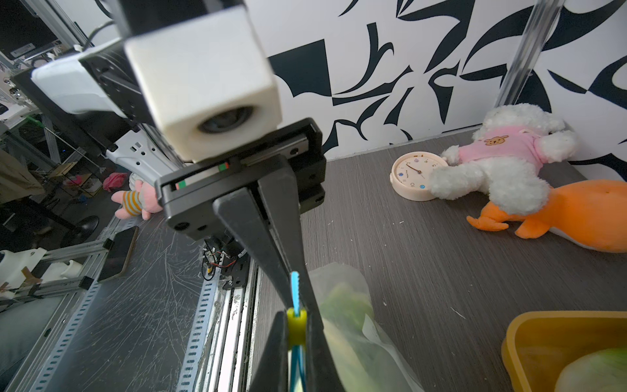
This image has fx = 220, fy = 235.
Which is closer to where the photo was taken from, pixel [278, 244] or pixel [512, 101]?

pixel [278, 244]

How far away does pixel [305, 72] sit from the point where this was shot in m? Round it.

around 0.58 metres

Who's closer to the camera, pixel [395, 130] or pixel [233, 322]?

pixel [233, 322]

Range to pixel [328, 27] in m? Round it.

around 0.51 metres

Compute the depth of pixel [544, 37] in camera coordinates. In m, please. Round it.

around 0.49 metres

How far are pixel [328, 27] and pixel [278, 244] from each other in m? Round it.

around 0.56 metres

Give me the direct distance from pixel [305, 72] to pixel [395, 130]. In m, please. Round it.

around 0.33 metres

